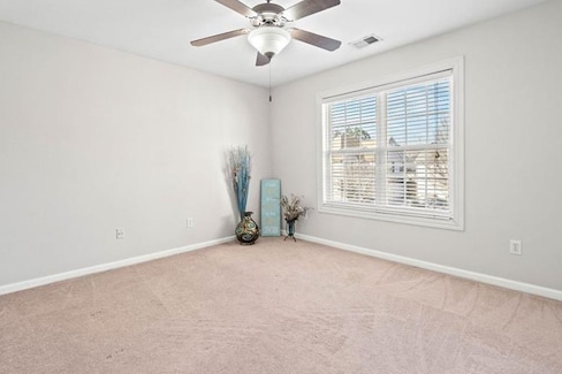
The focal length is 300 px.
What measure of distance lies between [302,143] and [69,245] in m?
3.19

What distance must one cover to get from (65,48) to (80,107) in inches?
23.4

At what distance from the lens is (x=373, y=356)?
1.85m

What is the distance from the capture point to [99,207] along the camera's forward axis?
345cm

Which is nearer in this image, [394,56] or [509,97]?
[509,97]

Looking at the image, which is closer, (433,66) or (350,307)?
(350,307)

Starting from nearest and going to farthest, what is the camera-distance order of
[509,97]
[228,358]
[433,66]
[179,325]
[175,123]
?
[228,358] → [179,325] → [509,97] → [433,66] → [175,123]

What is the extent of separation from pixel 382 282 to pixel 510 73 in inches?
89.4

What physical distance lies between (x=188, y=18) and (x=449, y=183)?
10.1ft

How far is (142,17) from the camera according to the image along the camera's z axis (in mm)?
2745

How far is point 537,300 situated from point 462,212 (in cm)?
92

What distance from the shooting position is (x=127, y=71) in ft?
11.7

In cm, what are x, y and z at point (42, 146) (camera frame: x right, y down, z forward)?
(-237, -41, 305)

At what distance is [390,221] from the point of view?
365cm

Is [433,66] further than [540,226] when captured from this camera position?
Yes

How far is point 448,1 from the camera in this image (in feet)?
8.06

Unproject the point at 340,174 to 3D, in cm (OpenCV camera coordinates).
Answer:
(86, -19, 430)

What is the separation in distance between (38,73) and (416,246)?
4.34 meters

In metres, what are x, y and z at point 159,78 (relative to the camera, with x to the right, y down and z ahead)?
(-1.54, -1.39, 3.85)

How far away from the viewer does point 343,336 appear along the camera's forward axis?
2.07 metres

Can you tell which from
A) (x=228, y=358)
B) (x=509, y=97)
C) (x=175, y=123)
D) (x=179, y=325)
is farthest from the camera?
(x=175, y=123)

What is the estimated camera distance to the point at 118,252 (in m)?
3.59

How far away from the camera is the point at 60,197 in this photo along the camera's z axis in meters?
3.18
